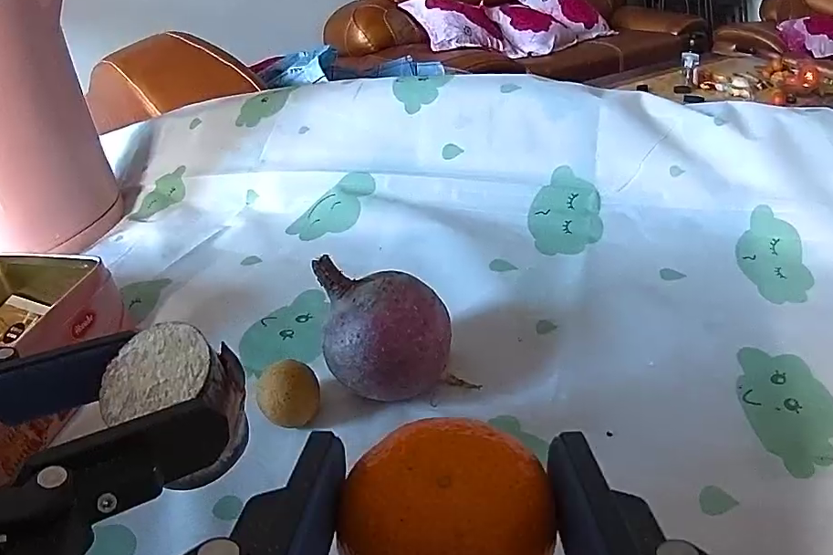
Estimate the purple fruit @ [388, 329]'s real width, not how big it looks in the image. I need it in meters. Answer in JSON.
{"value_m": 0.046}
Roughly how far is the orange @ [448, 527] from the purple fruit @ [388, 329] in the actual scene? I need it in meters. Answer in JSON.
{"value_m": 0.105}
How far off is the orange @ [448, 527] from whoever took this picture? I need it in meters. Answer in JSON.
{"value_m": 0.097}
Order the purple fruit @ [388, 329] and the tall pink kettle @ [37, 184] by distance to the camera: which is closest? Answer in JSON.
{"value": "purple fruit"}
